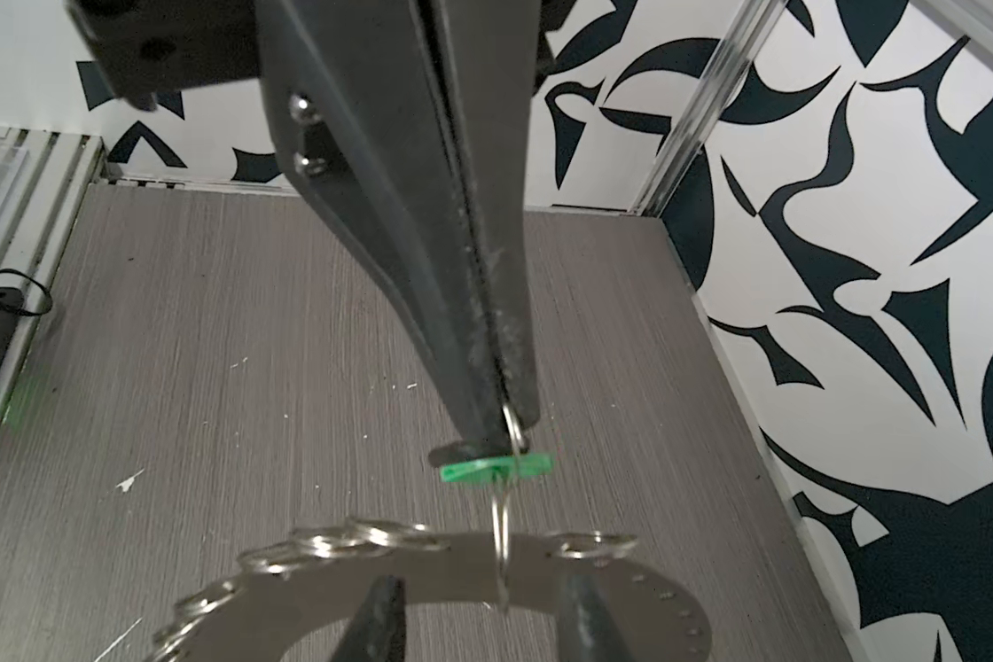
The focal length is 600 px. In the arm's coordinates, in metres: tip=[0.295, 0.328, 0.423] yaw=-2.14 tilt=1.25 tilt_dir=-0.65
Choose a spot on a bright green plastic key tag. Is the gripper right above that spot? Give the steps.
Bright green plastic key tag: pixel (473, 469)
Going straight down, the gripper lands: below the picture
Error right in the picture ≈ -0.002 m
Error up in the picture ≈ 0.021 m
Picture right, in the arm's axes = (cos(yaw), sin(yaw)) = (cos(-2.14), sin(-2.14)) = (-0.539, -0.842)
Picture up, in the arm's axes = (-sin(yaw), cos(yaw)) = (0.842, -0.539)
Move = error right * picture right + error up * picture up = -0.002 * (-0.539, -0.842) + 0.021 * (0.842, -0.539) = (0.019, -0.010) m
Target = tip + move = (0.295, 0.328) + (0.019, -0.010) = (0.314, 0.318) m
Distance to move = sqrt(0.019^2 + (-0.010)^2) = 0.021 m
Lined up (within 0.02 m)? 0.021 >= 0.02, so no
